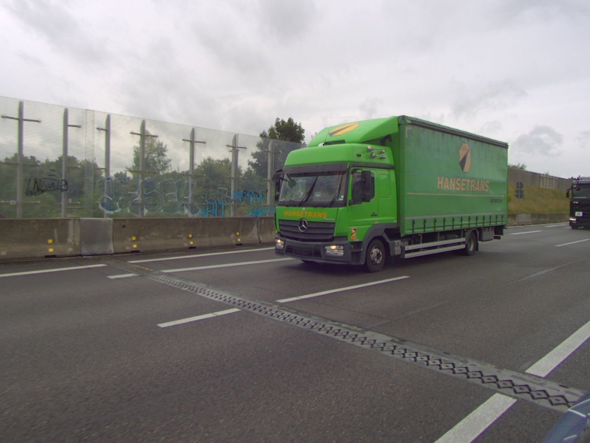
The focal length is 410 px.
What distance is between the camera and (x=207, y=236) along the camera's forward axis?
13.9 m

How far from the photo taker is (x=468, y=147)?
12.9 meters

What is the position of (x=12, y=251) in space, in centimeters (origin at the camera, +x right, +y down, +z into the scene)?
(-704, 74, 957)

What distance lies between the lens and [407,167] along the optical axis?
10591 mm

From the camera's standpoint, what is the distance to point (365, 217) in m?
9.44

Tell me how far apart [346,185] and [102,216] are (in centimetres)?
841

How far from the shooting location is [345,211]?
922cm

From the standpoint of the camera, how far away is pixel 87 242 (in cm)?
1097

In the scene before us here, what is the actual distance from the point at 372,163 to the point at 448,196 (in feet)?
10.8

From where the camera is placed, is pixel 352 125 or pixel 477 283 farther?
pixel 352 125

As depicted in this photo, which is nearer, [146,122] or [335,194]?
[335,194]

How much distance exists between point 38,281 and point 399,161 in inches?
339

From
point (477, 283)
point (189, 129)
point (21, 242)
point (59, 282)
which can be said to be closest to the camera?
point (59, 282)

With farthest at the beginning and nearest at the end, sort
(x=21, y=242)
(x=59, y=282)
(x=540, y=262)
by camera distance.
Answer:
(x=540, y=262) → (x=21, y=242) → (x=59, y=282)

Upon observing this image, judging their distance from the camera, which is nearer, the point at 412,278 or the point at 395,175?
the point at 412,278

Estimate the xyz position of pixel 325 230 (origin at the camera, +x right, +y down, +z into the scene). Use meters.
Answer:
(0.68, 0.21, 9.54)

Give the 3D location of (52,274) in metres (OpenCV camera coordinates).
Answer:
(-5.19, 1.10, 8.32)

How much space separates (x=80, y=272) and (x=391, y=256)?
24.2 ft

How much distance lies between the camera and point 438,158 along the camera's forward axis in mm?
11622

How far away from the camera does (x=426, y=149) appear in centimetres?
1107

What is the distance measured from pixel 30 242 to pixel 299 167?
7.17 m

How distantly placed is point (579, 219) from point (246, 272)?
3145 centimetres

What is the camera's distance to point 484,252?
14338mm
